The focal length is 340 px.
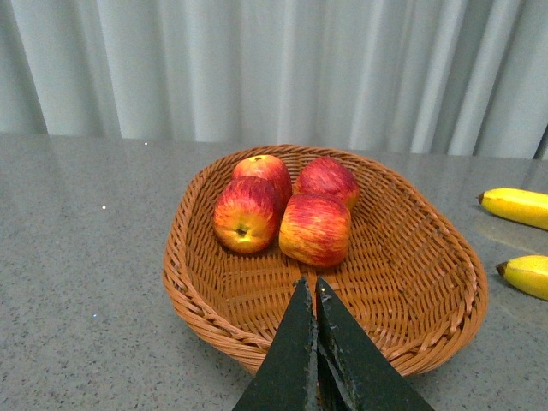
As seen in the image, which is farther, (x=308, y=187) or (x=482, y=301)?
(x=308, y=187)

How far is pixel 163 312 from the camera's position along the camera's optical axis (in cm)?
28.4

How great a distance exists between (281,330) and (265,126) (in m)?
0.629

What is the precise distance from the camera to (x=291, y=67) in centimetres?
60.2

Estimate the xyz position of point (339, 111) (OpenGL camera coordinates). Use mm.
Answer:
(127, 191, -660)

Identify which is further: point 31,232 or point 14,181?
point 14,181

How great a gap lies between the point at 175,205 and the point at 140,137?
0.308m

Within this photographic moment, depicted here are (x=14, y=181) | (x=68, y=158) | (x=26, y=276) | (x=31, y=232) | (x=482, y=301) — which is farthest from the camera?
(x=68, y=158)

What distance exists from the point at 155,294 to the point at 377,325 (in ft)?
0.622

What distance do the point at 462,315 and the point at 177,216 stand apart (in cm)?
22.7

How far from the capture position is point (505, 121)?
2.101 feet

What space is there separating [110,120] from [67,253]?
434 mm

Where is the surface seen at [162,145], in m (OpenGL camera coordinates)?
(-0.218, 0.128, -0.667)

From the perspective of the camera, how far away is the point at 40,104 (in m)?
0.654

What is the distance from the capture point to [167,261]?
24.3cm

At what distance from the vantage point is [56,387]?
0.224 metres

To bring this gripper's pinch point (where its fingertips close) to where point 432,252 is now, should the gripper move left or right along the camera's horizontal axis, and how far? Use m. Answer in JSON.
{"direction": "right", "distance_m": 0.126}

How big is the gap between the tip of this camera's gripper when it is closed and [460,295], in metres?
0.182

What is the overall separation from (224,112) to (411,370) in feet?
1.910

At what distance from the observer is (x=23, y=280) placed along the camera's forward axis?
31.4 centimetres

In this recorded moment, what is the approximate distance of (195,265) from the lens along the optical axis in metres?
0.270

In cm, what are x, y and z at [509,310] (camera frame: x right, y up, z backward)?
(21.0, -8.9, -30.2)

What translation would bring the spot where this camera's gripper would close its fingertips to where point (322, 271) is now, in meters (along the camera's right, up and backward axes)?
(0.037, -0.036, -0.222)

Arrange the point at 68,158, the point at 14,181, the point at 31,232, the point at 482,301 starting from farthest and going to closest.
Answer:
1. the point at 68,158
2. the point at 14,181
3. the point at 31,232
4. the point at 482,301

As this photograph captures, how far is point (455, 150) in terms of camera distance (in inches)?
26.36

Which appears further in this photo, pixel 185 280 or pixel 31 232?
pixel 31 232

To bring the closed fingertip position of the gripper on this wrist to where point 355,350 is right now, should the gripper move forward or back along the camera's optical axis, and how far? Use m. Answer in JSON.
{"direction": "back", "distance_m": 0.033}
